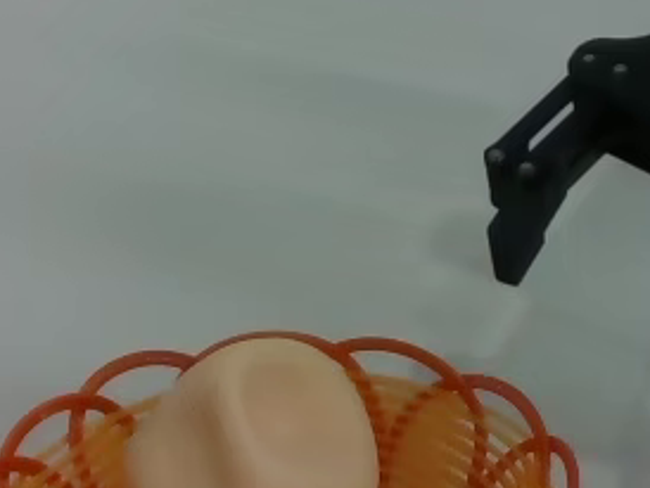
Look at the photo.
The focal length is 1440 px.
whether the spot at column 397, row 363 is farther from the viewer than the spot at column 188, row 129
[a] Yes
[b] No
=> b
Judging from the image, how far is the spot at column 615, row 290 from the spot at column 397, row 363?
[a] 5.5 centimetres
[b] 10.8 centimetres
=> b
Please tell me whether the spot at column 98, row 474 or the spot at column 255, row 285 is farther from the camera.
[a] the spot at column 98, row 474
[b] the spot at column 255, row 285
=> b
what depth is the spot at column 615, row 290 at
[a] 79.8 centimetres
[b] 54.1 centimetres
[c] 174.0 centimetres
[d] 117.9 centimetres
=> b
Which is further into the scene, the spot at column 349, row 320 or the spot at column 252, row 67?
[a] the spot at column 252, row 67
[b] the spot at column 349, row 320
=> a
